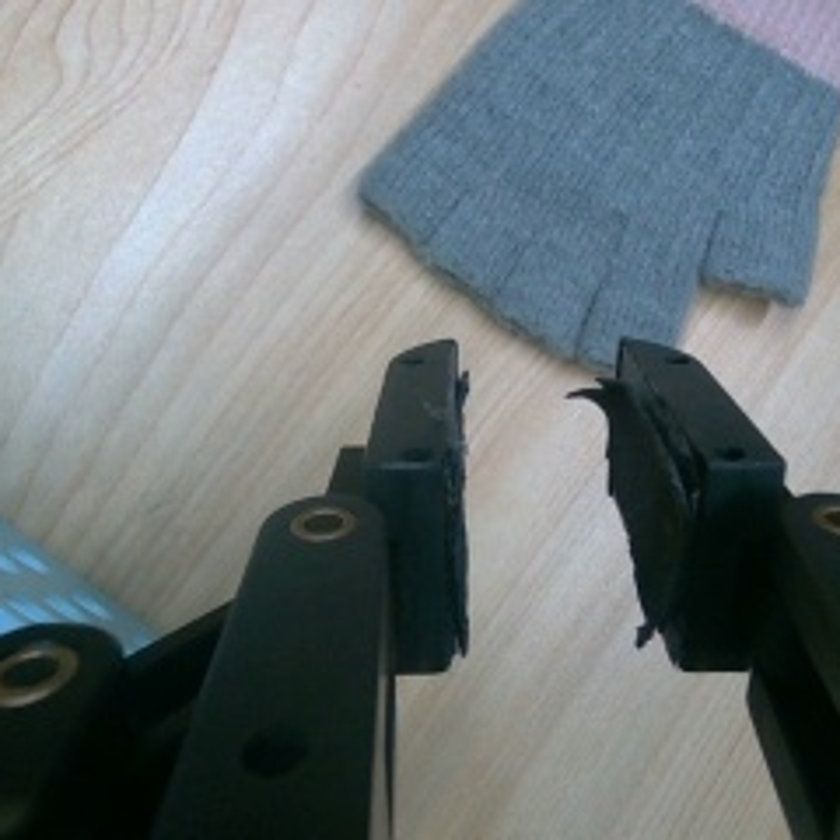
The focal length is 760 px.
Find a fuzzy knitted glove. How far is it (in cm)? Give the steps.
Position in the image: (603, 173)
Endpoints: (362, 183), (824, 183)
Apparent span = 824 - 362 = 462 px
Physical span ≈ 12.5 cm
Distance = focal length * physical span / apparent span = 760 * 12.5 / 462 = 20.6 cm
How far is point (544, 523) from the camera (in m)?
0.190
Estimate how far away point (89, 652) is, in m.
0.061
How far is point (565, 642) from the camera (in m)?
0.186
